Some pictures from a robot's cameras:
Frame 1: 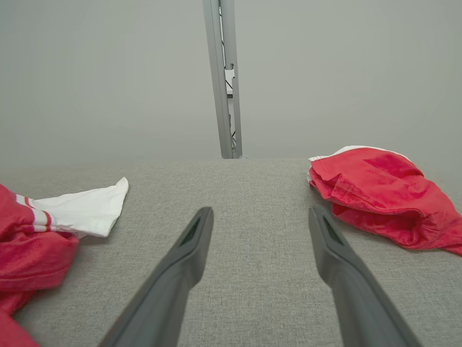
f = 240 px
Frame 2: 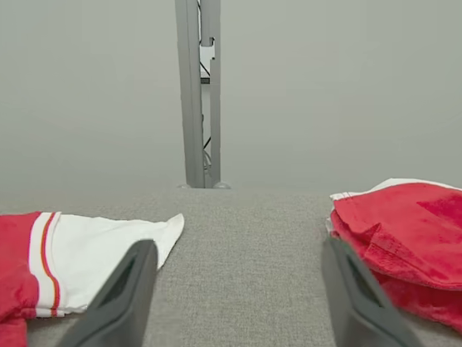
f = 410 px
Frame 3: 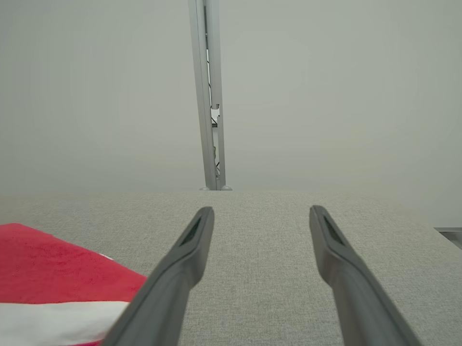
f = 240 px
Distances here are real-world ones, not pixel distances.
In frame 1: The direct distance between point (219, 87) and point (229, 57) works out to 3.0 in.
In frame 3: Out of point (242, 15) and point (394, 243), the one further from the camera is point (242, 15).
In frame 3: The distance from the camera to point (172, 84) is 27.7 in.
